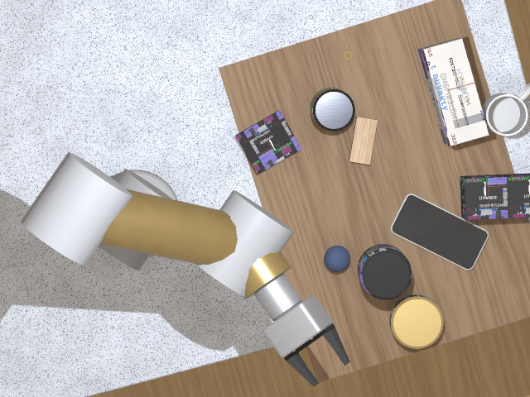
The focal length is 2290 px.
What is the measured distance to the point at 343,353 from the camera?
3.345 m

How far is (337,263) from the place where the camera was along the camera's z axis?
3663 mm

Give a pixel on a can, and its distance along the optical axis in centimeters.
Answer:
[332,109], 356.6 centimeters

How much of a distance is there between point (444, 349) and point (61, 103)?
3.387 ft

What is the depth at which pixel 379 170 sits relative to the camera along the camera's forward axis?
3.696m

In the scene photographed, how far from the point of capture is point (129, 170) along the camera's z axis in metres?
3.592

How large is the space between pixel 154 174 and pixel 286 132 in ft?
0.734

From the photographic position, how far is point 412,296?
368.4 cm

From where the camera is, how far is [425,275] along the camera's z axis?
3709 millimetres

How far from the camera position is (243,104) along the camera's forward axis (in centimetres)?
368.6

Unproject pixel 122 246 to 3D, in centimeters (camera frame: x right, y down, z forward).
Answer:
(-20.1, 6.7, 324.8)

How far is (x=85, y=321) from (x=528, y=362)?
102.0 centimetres

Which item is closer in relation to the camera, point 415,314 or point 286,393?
point 415,314

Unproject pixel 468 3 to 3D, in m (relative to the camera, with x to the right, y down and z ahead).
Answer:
(0.326, -0.313, 3.682)

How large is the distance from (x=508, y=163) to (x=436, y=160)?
11.6cm

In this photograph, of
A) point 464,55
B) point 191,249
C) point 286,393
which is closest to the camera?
point 191,249

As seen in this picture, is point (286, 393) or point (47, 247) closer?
point (47, 247)

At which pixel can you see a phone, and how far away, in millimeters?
[439, 231], 3696 millimeters

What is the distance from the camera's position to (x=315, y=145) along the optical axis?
12.113 feet
